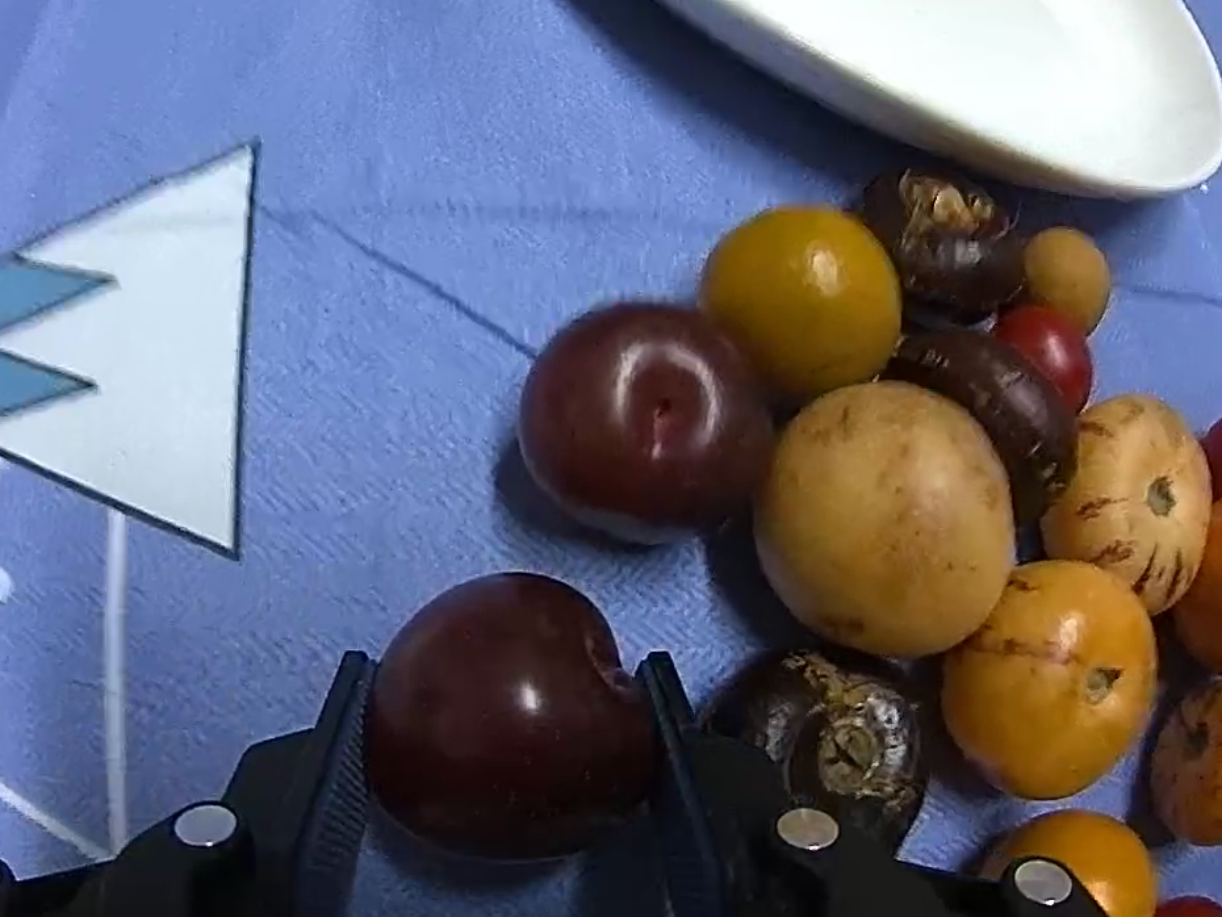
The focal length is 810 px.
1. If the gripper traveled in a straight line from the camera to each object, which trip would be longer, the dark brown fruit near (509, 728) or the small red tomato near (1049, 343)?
the small red tomato
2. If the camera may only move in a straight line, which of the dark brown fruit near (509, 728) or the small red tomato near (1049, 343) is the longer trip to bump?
the small red tomato
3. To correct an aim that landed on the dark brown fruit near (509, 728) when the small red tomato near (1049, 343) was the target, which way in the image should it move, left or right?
right
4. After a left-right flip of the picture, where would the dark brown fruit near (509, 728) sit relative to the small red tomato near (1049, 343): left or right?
right
